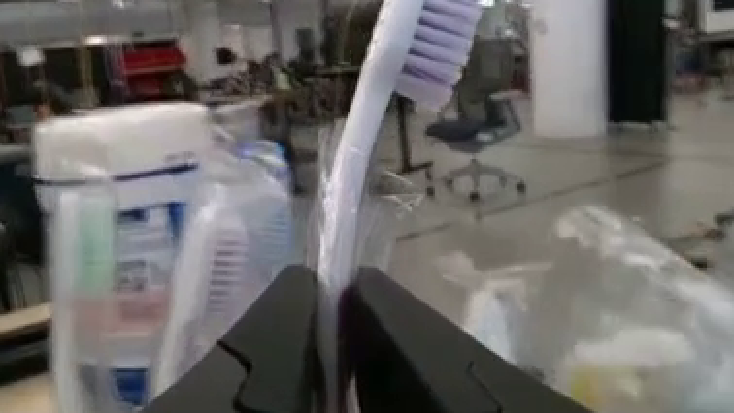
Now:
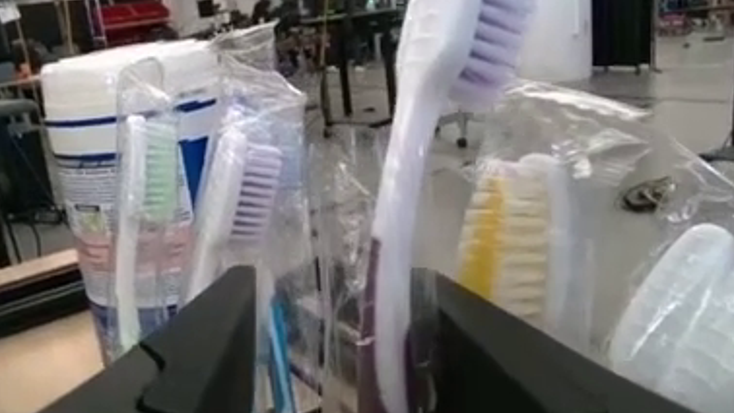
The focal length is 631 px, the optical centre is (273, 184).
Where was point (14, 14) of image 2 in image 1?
[38, 57]
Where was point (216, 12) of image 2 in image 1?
[234, 60]
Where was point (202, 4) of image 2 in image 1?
[220, 53]
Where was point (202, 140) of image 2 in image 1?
[185, 205]
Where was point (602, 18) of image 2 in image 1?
[617, 75]
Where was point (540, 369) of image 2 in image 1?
on the gripper
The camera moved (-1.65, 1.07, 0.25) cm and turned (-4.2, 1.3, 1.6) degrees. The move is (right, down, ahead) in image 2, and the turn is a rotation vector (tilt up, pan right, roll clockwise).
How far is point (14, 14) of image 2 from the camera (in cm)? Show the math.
Match in image 1: (38, 57)
Lens distortion: small
Without the rotation = (38, 57) rotated by (4.2, -1.3, -1.6) degrees = (13, 14)
Parallax in x = 13 − 14 = -1 px, too small to triangulate
Depth by eye ≈ 500.0 cm
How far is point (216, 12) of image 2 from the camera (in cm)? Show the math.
Match in image 1: (234, 60)
Lens distortion: small
Without the rotation = (234, 60) rotated by (4.2, -1.3, -1.6) degrees = (215, 12)
Parallax in x = 215 − 216 = -1 px, too small to triangulate
Depth by eye ≈ 547.9 cm
